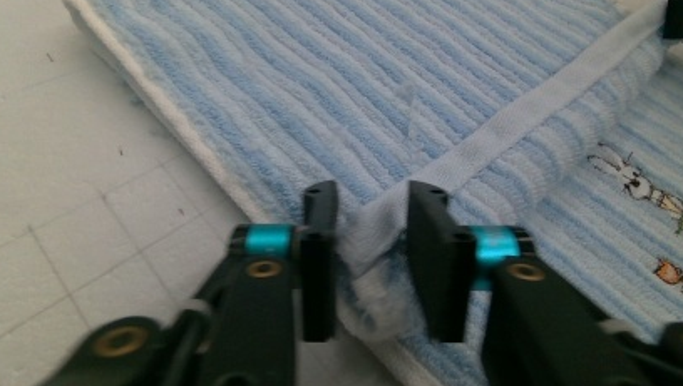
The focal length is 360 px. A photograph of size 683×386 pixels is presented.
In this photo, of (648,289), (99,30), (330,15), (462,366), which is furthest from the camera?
(330,15)

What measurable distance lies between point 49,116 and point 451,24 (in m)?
0.186

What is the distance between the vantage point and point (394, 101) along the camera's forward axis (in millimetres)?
153

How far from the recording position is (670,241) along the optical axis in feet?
0.438

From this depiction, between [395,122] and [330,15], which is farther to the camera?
[330,15]

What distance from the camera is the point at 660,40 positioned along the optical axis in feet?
0.633

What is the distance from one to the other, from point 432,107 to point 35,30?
0.166 meters

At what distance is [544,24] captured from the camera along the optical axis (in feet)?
0.679

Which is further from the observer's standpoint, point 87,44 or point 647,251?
point 87,44

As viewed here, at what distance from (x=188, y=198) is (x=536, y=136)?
5.10 inches

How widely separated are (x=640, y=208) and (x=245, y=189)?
15.2cm

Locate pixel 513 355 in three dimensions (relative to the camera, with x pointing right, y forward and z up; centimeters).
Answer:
(2.9, 6.1, -2.8)

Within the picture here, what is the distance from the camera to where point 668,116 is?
187 millimetres

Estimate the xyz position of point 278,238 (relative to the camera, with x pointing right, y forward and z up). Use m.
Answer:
(-0.014, 0.079, -0.010)

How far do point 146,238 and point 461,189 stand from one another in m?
0.098

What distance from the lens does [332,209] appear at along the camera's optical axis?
87 mm

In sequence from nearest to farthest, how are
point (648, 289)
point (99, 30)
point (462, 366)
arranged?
point (462, 366) < point (648, 289) < point (99, 30)

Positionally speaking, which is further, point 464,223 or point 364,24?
point 364,24

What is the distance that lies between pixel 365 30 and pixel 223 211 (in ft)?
0.388

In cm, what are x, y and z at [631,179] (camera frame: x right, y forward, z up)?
(12.6, 15.8, 0.6)

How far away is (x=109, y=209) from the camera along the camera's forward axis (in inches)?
4.36

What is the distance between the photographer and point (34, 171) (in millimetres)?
113

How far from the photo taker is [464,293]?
7.4 cm
